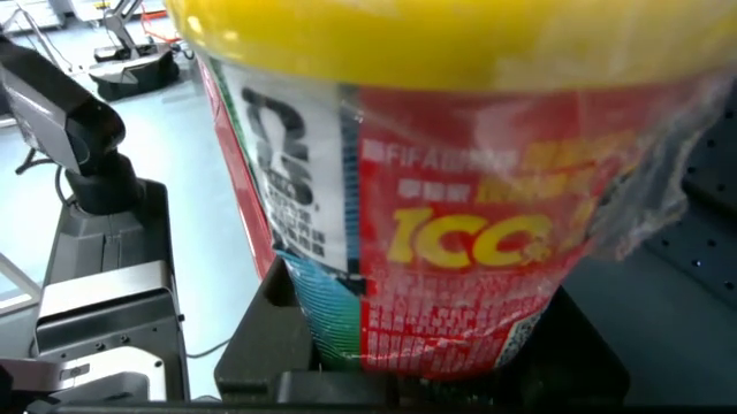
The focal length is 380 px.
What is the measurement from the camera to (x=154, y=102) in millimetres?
2518

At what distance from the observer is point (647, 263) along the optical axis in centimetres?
33.2

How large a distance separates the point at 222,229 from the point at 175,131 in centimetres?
96.8

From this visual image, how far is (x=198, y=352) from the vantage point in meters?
1.240

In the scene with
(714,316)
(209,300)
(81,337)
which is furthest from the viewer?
(209,300)

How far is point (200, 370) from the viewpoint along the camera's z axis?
1.196m

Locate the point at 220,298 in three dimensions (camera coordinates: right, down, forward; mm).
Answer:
(-546, 342, 1379)

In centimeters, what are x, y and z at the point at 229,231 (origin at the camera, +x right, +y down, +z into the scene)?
(-59.8, 11.2, 161.3)

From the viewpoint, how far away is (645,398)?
0.816 ft

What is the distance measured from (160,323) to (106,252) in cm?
13.9

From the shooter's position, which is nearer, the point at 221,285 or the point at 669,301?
the point at 669,301

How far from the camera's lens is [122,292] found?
47.0 cm

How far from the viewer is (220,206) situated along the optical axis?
173.0 centimetres

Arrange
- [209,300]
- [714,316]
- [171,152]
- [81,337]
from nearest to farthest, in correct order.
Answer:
[714,316] → [81,337] → [209,300] → [171,152]

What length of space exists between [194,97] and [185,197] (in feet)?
3.414

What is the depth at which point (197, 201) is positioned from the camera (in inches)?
69.75

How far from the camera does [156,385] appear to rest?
1.330 ft

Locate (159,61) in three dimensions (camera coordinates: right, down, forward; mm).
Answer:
(-1474, -1020, 2623)

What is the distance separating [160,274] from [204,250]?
1134 mm

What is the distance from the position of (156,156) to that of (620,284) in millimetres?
2264

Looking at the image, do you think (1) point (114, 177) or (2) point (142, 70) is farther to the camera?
(2) point (142, 70)

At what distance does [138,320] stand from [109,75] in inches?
105.94

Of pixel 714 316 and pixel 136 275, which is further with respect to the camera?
pixel 136 275
